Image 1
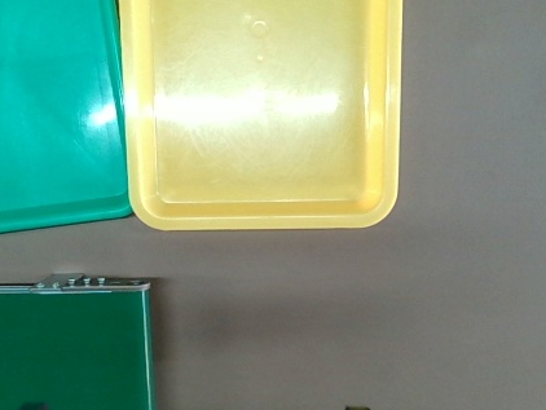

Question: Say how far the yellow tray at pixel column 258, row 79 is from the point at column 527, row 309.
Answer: 373 millimeters.

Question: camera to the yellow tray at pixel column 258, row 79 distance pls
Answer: 512 millimeters.

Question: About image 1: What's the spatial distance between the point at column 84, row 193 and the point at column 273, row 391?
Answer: 298 millimeters.

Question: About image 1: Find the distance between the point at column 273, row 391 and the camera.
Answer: 546 millimeters.

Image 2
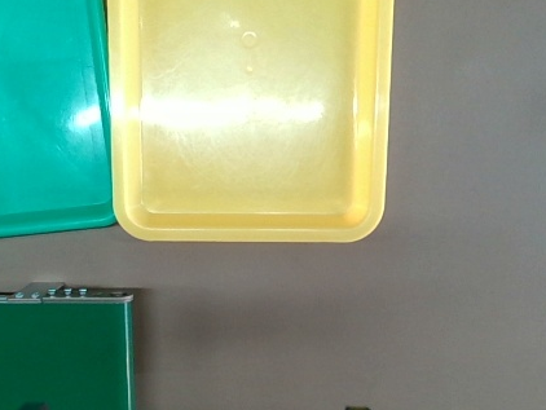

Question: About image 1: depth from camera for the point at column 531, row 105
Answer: 525 millimeters.

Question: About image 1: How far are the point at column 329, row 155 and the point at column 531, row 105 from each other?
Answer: 206 millimeters.

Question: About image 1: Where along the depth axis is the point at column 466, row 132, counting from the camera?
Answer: 526 millimeters.

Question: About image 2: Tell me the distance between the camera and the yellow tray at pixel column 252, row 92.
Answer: 507 millimeters.

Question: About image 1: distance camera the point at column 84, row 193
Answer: 517 millimeters.

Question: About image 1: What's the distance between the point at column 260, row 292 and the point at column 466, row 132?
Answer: 267 millimeters.

